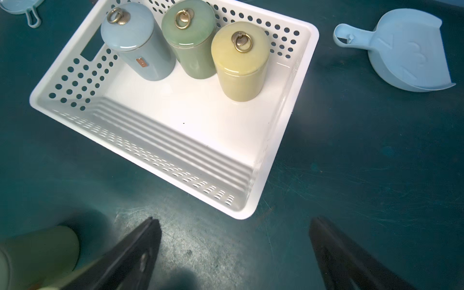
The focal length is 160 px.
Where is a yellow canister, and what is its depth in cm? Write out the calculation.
Pixel: (240, 46)
Edge pixels: (213, 61), (267, 61)
Apparent size = 267 - 213 = 54 px
Physical size ~ 7.2 cm
Depth = focal length * physical size / apparent size = 160 * 7.2 / 54 = 21.3 cm
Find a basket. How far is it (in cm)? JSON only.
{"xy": [203, 140], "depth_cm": 28.5}
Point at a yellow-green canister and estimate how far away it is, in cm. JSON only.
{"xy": [189, 20], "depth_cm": 22.5}
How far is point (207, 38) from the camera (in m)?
0.23
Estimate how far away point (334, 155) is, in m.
0.27
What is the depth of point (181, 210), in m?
0.26
